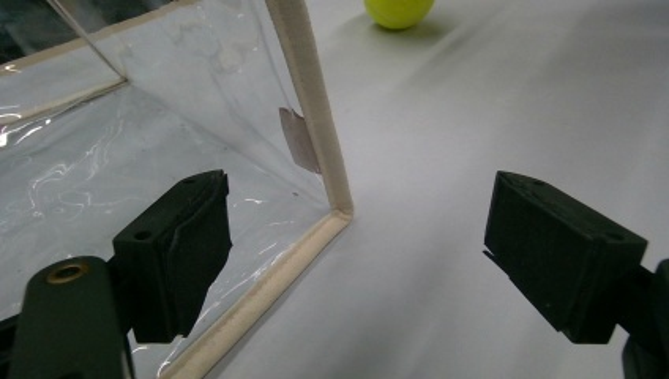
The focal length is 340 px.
[request] Could you estimate how far the point at (297, 49) is from the camera? A rough figure will do. Use a full sentence.
[reply] From the viewpoint of this photo, the point at (297, 49) is 11 cm away.
[request] What distance is there between the point at (622, 30) and the point at (24, 199)? A rough figure will do. Use a full sentence.
[reply] The estimated distance from the point at (24, 199) to the point at (622, 30) is 46 cm.
[request] So how far away from us is the point at (622, 30) in this picture? A rough figure will do. Use a full sentence.
[reply] Along the camera's viewing axis, the point at (622, 30) is 29 cm out.
[request] the depth at the point at (314, 273)? A rough figure will do. Use a full sentence.
[reply] The estimated depth of the point at (314, 273) from the camera is 16 cm.
[request] Could you estimate how far the point at (24, 199) is from the camera? A rough figure will do. Use a full sentence.
[reply] Relative to the camera, the point at (24, 199) sits at a depth of 20 cm.
